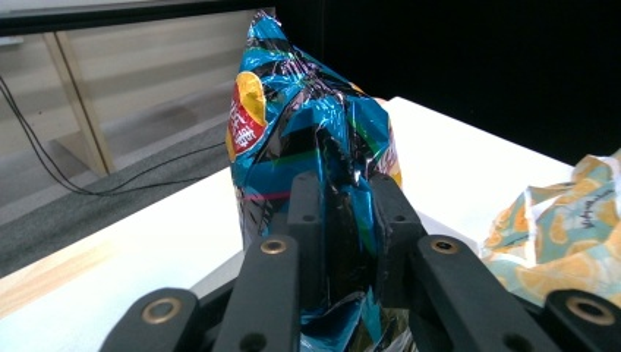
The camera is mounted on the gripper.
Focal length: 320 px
Tell me how far into the scene point [62, 99] sits, measured from the camera. Measure in centimeters.
I'd estimate 115.9 centimetres.
Find the depth of the crisp bag located at [308, 140]. Measure in centimeters.
It's 10.2 centimetres away.
Guess how far point [258, 148] is from the lens. Measure in centimeters.
I'd say 11.1 centimetres.
Which one is more distant from the lens: point [507, 90] or point [148, 94]?
Looks like point [148, 94].
